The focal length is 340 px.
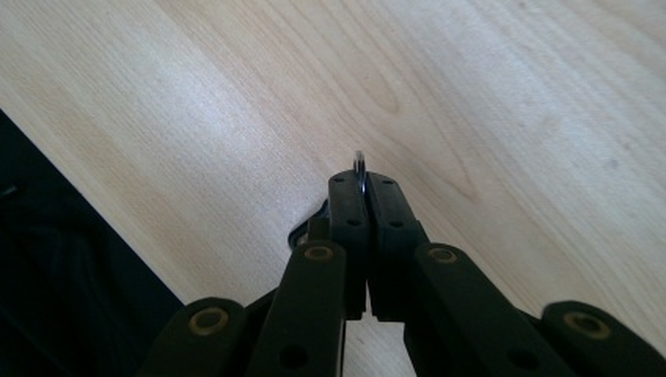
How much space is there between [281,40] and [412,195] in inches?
3.38

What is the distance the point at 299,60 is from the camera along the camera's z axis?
14.4 cm

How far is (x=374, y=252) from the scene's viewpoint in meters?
0.081

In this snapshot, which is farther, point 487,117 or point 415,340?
point 487,117

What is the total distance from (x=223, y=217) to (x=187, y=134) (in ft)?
0.135

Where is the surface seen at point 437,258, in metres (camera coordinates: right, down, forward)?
(0.022, 0.015, 0.071)

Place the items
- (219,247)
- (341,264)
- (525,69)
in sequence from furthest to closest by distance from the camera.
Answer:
(219,247), (525,69), (341,264)

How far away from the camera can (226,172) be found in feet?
0.506

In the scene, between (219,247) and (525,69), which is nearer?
(525,69)

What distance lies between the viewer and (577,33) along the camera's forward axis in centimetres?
13.0

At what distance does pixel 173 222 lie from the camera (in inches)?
6.32

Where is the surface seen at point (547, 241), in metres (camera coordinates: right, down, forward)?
(0.089, 0.022, 0.141)

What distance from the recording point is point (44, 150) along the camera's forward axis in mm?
165

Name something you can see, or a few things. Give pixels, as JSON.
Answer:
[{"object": "metal clip", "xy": [360, 165]}]

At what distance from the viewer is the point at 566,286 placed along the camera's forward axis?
0.142 metres

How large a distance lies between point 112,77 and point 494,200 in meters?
0.178

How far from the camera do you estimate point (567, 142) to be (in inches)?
5.31

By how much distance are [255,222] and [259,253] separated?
0.015m
